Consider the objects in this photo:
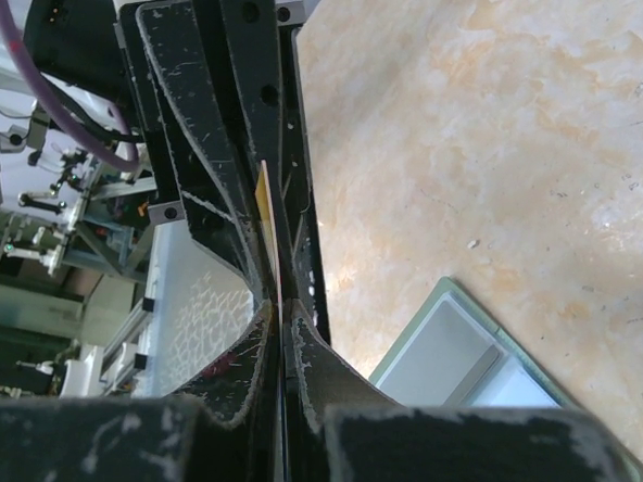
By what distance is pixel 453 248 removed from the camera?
1.132 ft

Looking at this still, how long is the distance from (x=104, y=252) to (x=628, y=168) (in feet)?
13.61

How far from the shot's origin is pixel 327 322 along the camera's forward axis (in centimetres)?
44.5

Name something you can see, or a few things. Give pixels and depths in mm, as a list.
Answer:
- card [266,211]: 164 mm

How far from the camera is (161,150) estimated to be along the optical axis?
0.21 m

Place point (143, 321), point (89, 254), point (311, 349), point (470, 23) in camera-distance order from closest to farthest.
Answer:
point (311, 349) < point (470, 23) < point (143, 321) < point (89, 254)

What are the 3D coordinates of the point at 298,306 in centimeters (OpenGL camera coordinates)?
(-0.7, -1.9, -13.5)

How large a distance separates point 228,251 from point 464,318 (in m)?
0.18

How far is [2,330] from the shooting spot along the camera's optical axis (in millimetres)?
4685

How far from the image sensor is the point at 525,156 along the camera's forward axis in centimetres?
31.7

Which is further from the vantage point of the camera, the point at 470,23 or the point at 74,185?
the point at 74,185

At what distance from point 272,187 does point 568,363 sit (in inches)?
7.58

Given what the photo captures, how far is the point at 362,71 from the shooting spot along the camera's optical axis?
532 millimetres

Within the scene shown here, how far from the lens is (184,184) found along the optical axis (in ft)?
0.66

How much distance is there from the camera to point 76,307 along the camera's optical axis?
4826mm

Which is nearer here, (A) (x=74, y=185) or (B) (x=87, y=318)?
(A) (x=74, y=185)

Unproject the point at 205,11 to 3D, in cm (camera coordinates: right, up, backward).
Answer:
(-4.7, 9.2, -18.6)

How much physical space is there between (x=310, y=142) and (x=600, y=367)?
42.3 centimetres
